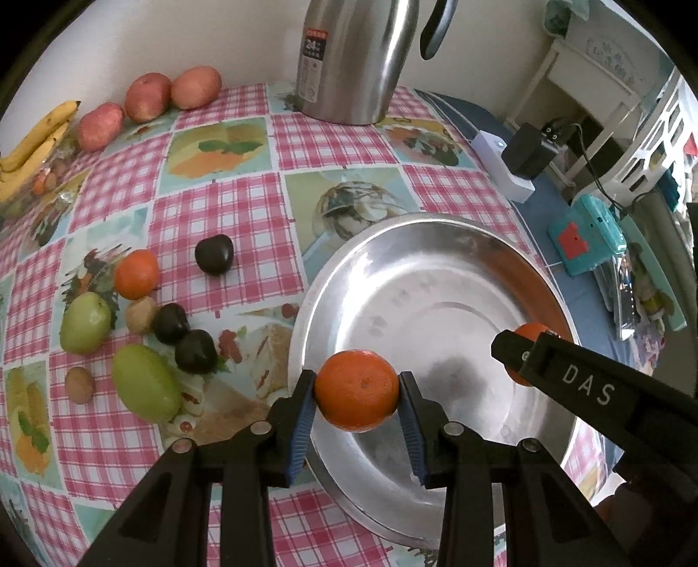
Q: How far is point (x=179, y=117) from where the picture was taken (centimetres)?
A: Roughly 23.1cm
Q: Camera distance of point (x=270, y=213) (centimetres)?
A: Roughly 19.7cm
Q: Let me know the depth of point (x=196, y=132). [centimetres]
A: Roughly 21.9cm
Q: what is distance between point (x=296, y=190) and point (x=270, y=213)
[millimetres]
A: Roughly 34mm
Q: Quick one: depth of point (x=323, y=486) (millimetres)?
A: Roughly 109mm
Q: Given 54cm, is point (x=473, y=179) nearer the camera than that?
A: Yes
